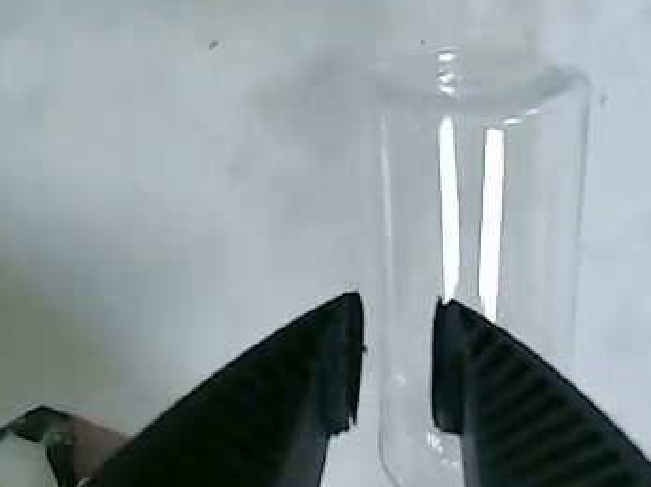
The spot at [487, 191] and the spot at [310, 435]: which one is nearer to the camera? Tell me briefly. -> The nearer one is the spot at [310, 435].
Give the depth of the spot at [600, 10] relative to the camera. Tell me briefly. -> That's 17cm.
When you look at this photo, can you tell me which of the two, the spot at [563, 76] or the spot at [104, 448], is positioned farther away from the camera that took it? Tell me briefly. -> That would be the spot at [104, 448].
